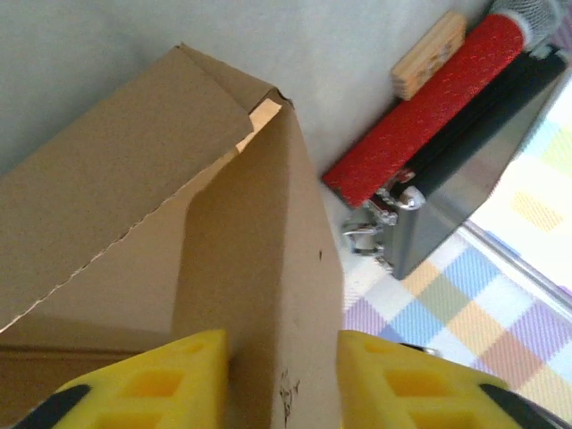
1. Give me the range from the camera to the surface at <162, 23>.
13.4 cm from the camera.
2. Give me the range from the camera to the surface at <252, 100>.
10.3 cm from the camera.
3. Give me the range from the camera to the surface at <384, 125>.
27.8 cm from the camera.
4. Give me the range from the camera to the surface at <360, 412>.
6.9 cm from the camera.
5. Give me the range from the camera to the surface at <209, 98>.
10.7 cm from the camera.
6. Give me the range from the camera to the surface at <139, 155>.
10.6 cm from the camera.
